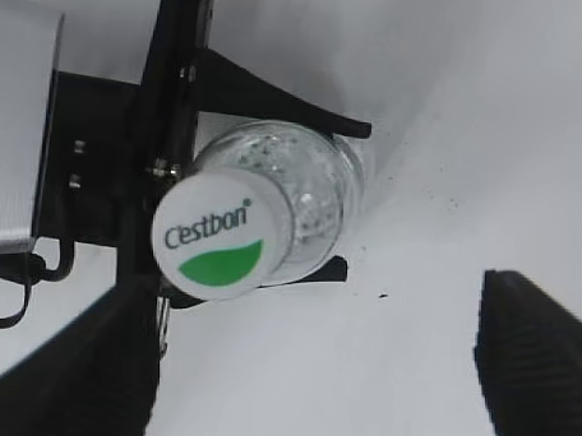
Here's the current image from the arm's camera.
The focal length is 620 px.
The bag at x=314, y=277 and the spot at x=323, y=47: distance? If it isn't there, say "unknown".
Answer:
unknown
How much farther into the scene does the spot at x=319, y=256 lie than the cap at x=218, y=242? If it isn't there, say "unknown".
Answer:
2.5 inches
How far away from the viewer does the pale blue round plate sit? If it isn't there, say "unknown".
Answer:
unknown
